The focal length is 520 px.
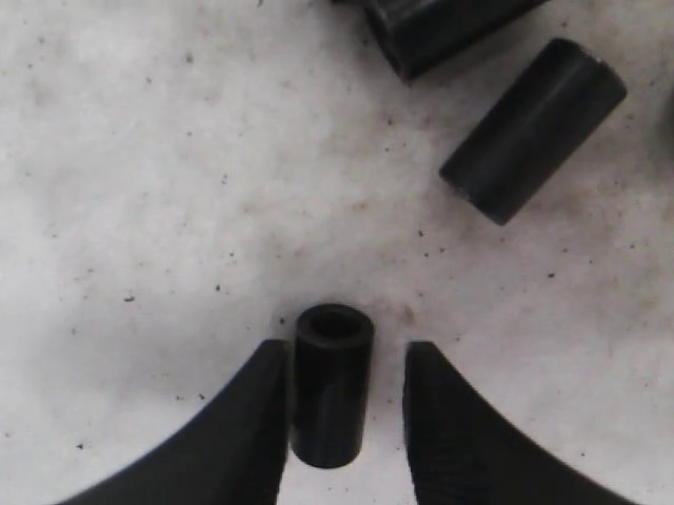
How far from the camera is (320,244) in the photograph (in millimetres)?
117

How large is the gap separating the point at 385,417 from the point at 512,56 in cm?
9.4

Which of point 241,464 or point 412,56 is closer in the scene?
point 241,464

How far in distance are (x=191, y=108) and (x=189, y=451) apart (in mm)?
62

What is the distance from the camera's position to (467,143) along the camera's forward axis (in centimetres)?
10.4

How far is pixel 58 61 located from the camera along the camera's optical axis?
3.76 inches

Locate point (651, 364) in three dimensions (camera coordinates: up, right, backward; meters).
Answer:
(-0.037, 0.085, -0.143)

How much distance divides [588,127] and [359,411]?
0.076 m

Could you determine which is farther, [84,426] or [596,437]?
[596,437]

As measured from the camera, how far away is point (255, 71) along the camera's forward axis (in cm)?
10.0

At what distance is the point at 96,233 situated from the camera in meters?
0.109

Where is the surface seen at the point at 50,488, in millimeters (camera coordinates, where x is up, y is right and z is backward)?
(-66, -73, -133)

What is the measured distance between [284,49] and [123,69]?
30mm

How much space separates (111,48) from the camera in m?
0.096

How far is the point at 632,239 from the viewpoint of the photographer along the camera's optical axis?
0.414 feet

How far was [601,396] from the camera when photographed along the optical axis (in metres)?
0.145
